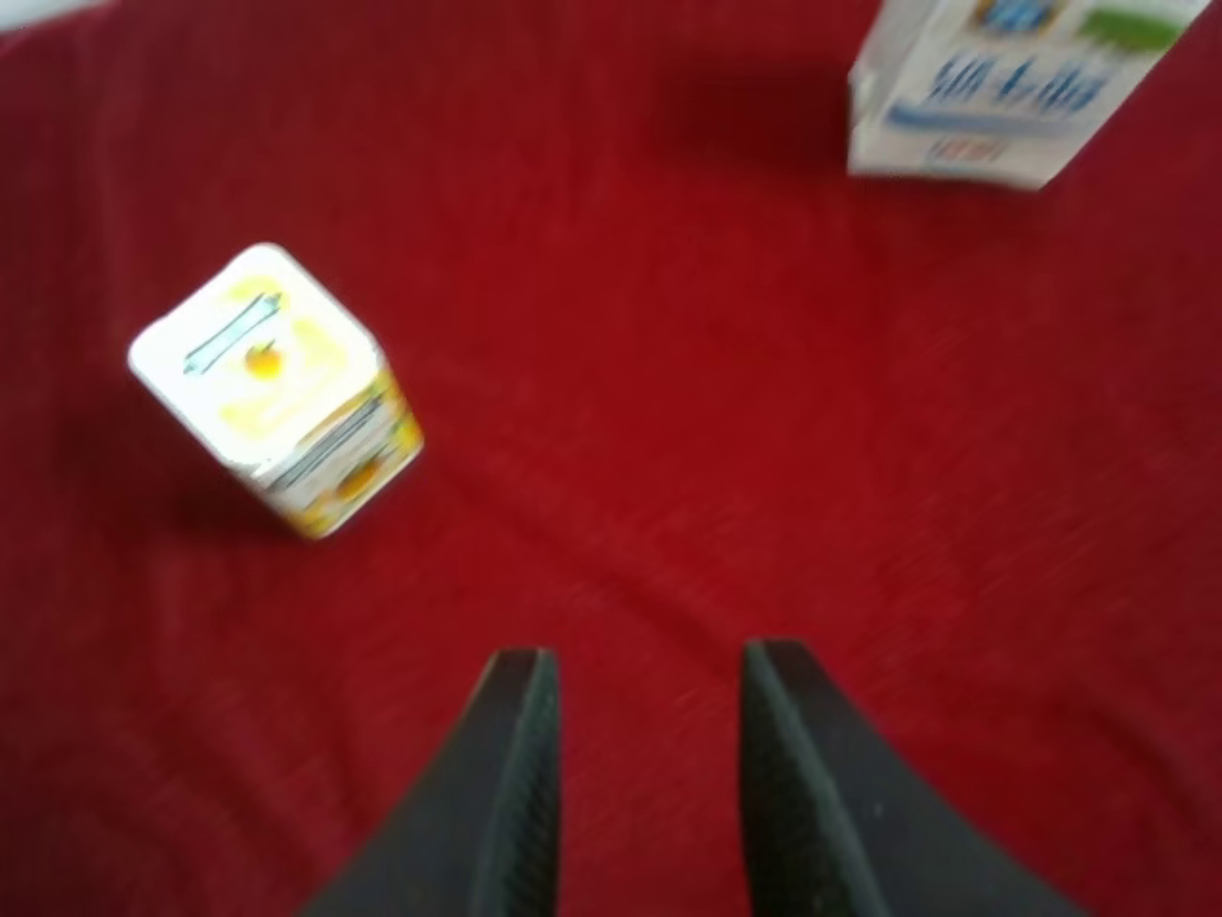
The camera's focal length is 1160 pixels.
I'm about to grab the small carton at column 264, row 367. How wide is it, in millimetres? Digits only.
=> 44
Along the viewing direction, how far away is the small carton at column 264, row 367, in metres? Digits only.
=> 0.27
